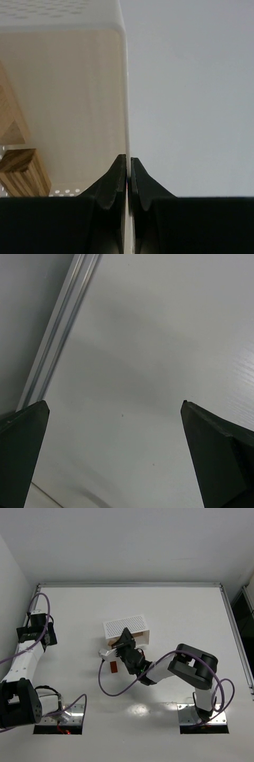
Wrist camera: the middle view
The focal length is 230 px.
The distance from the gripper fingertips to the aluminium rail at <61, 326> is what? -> About 19.6 cm straight-line.
